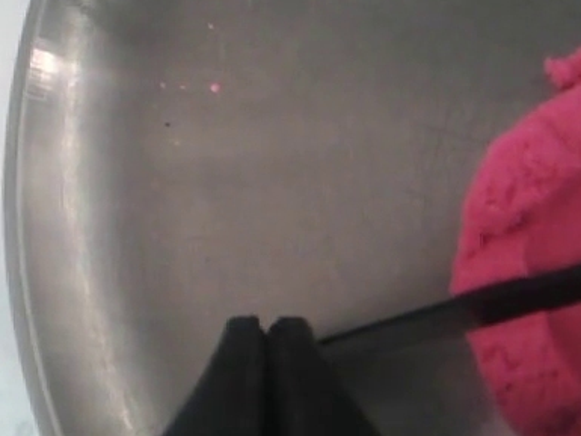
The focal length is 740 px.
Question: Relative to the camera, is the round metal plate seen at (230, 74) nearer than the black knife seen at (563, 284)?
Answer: Nope.

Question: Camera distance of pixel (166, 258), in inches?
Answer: 5.9 in.

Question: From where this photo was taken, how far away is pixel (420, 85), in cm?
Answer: Somewhere near 14.5 cm.

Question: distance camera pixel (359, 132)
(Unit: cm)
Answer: 14.6 cm or so.

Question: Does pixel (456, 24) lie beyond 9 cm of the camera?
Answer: Yep.

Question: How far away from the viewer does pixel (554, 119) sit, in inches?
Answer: 4.4 in or so.

